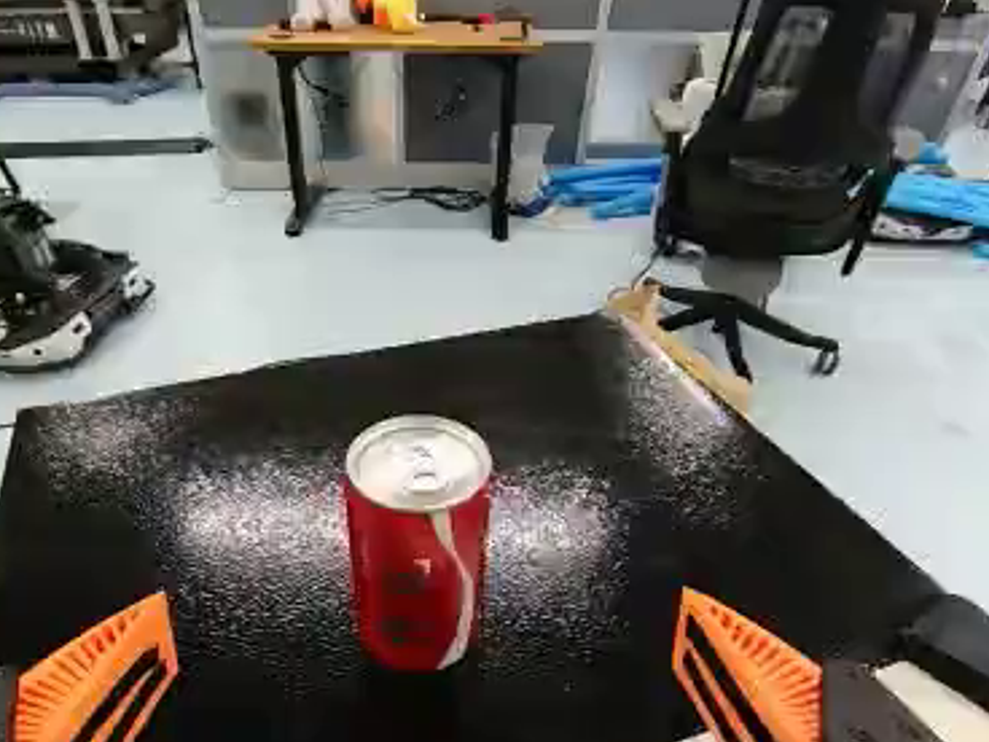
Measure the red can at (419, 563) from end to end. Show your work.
Actual size ≈ 11.1 cm
Opposite edges: (419, 415), (419, 670)
Apparent size = 670 - 415 = 255 px
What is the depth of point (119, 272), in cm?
210.3
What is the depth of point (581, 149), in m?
2.918
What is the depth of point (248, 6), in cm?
260.8
